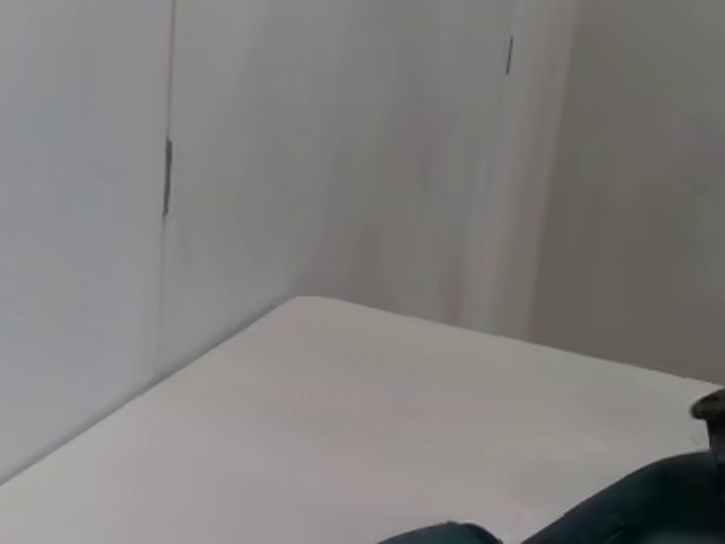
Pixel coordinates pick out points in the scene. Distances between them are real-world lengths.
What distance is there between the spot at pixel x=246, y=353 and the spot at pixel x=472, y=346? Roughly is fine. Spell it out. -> Seventeen centimetres
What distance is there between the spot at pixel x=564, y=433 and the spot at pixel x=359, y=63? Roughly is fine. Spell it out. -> Thirty-four centimetres
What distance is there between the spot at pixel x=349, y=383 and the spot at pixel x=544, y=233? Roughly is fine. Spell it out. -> One hundred five centimetres
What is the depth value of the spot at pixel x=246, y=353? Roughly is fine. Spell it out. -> Seventy-seven centimetres
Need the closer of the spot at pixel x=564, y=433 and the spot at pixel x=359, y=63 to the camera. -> The spot at pixel x=564, y=433
